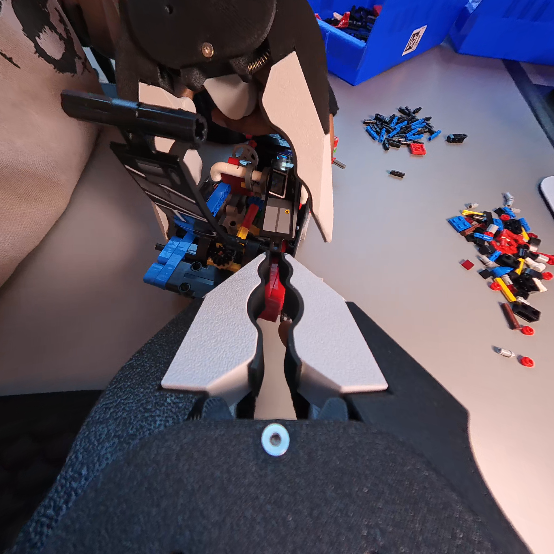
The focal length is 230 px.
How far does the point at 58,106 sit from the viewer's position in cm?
20.7

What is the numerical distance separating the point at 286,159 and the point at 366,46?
270 mm

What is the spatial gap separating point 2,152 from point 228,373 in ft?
0.750

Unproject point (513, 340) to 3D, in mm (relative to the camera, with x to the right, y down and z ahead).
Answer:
(197, 53, 194)

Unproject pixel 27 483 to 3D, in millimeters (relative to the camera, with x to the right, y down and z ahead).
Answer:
(-131, 108, 122)

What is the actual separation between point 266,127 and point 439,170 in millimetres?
238

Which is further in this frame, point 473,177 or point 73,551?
point 473,177

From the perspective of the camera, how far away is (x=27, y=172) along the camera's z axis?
176mm

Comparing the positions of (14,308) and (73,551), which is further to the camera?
(14,308)

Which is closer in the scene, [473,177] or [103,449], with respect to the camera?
[103,449]

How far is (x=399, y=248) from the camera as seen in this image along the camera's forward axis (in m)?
0.229

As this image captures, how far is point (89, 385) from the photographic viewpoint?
161mm

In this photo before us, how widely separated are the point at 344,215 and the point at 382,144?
0.135 m

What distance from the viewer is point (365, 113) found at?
32.8 centimetres

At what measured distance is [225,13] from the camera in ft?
0.360

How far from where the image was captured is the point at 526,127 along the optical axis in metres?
0.336

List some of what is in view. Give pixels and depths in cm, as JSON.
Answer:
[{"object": "raised black panel", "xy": [168, 185], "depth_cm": 10.8}]

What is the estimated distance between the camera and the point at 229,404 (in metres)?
0.072
